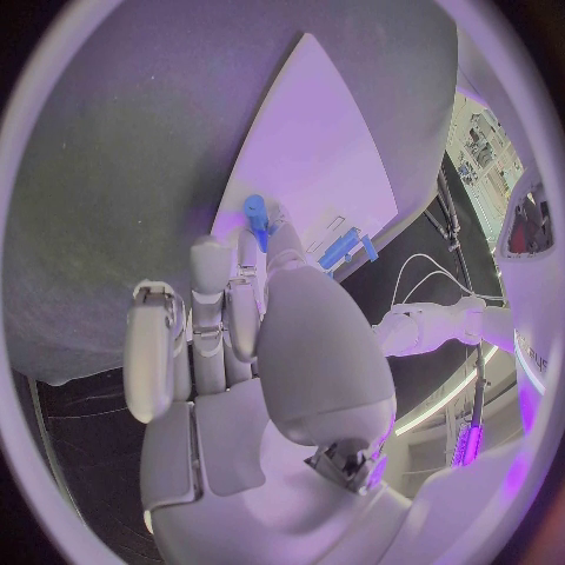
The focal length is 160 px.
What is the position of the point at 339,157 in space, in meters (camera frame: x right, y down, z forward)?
(0.047, -0.076, 0.101)

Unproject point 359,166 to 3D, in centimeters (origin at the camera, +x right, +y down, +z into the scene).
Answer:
(7.5, -8.4, 11.8)

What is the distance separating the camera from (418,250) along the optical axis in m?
0.56

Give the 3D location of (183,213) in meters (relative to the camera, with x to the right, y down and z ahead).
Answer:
(-0.059, -0.035, 0.087)

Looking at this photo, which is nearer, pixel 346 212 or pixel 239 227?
pixel 239 227

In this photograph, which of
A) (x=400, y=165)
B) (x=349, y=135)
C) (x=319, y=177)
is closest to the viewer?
(x=349, y=135)

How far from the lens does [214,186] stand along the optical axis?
0.08 metres

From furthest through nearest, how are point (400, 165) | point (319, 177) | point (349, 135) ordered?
point (400, 165) > point (319, 177) > point (349, 135)

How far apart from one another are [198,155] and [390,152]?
17.2 centimetres

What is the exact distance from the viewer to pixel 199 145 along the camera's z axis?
6.0 centimetres

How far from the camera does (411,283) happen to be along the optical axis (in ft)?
1.94

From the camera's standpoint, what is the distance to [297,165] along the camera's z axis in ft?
0.31

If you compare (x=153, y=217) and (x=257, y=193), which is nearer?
(x=153, y=217)

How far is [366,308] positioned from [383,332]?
0.49 metres

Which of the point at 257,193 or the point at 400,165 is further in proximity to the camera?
the point at 400,165

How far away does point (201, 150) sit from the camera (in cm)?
6.3

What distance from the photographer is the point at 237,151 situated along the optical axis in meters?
0.07

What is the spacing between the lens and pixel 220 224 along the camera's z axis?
10.6cm

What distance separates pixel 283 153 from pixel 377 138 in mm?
90

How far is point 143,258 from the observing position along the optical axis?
0.09 metres

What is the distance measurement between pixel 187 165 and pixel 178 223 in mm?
36

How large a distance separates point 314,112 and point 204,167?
0.07m

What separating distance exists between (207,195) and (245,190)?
0.078 feet
